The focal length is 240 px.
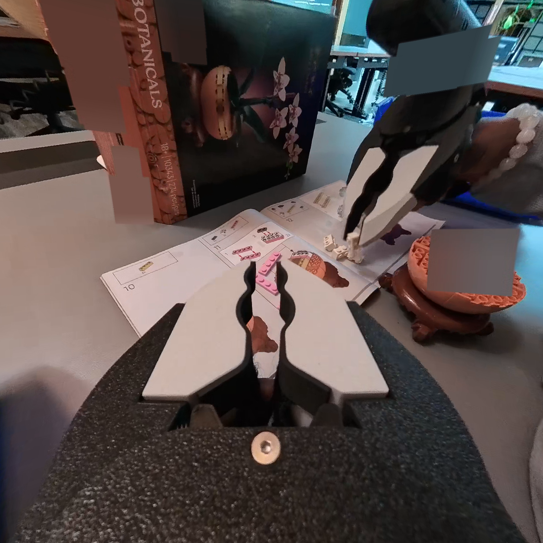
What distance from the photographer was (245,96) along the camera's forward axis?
0.270 m

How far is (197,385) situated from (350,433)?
0.129ft

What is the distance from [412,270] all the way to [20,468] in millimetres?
273

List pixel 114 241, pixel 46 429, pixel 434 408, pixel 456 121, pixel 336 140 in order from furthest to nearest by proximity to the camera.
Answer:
pixel 336 140 → pixel 114 241 → pixel 456 121 → pixel 46 429 → pixel 434 408

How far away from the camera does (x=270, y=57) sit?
0.267 metres

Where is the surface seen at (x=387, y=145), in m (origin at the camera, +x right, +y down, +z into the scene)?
(0.107, -0.116, 0.234)

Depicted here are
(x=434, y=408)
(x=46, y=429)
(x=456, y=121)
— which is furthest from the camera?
(x=456, y=121)

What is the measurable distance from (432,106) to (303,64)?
177mm

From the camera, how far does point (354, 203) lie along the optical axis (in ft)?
0.765

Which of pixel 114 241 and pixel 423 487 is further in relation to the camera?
pixel 114 241

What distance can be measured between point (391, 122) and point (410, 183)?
7.1cm

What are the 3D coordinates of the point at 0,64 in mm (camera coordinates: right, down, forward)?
(-1210, -919, 1088)

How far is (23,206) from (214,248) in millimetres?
234

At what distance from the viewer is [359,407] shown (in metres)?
0.060

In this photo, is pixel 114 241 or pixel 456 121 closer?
pixel 456 121

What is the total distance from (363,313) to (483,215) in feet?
1.426

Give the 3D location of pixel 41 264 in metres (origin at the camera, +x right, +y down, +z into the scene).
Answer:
(-0.211, -0.005, 0.218)

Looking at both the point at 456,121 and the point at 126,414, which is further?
the point at 456,121

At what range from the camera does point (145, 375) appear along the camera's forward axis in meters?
0.067

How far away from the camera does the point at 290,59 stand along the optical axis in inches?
11.29

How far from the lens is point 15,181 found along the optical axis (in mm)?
316

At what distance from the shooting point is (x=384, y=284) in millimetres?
239

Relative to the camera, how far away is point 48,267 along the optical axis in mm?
217
